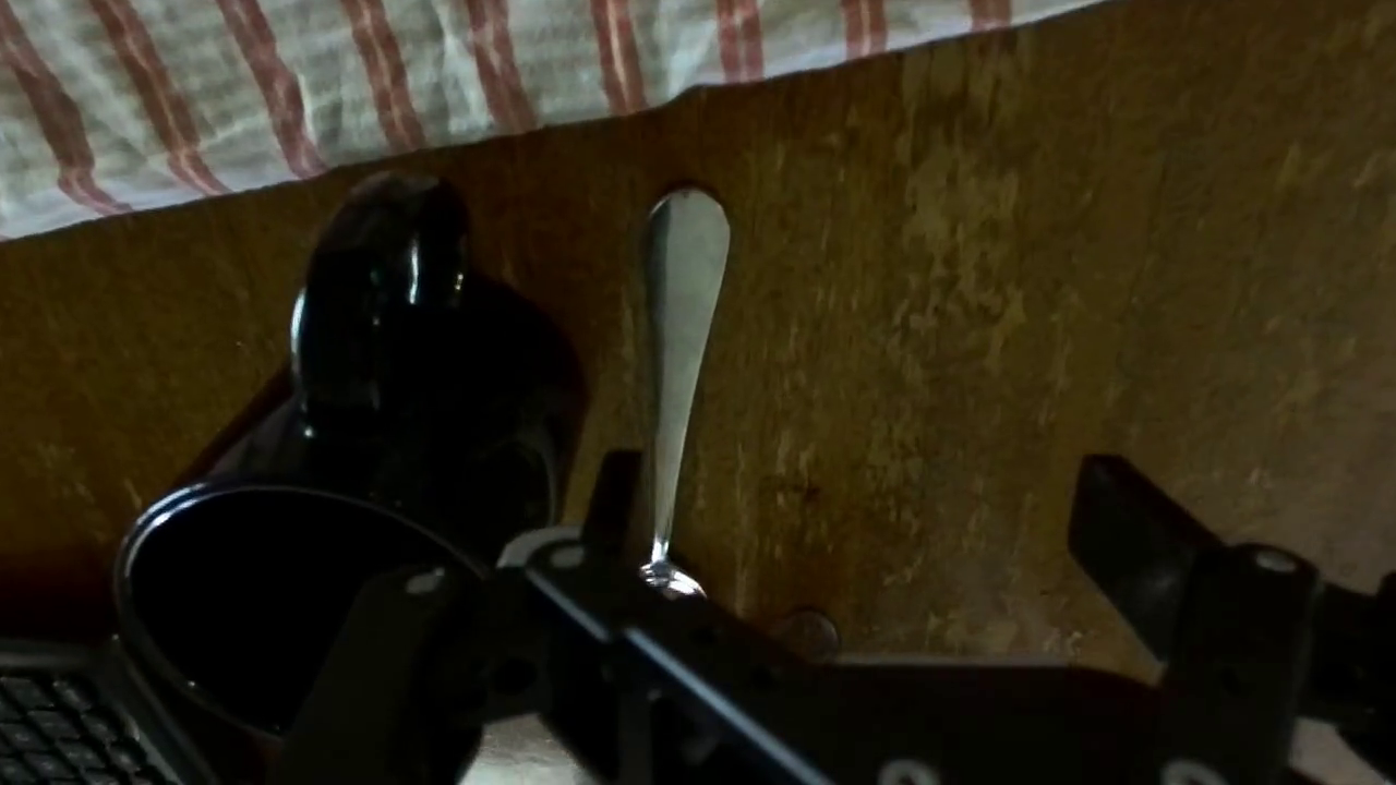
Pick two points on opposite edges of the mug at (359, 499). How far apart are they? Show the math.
Actual span ≈ 12.4 cm
Endpoints: (220, 714), (500, 284)
Span in the image = sqrt((500 - 220)^2 + (714 - 284)^2) = 513 px
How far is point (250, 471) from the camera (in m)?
0.150
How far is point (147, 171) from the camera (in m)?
0.201
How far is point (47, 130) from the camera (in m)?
0.199
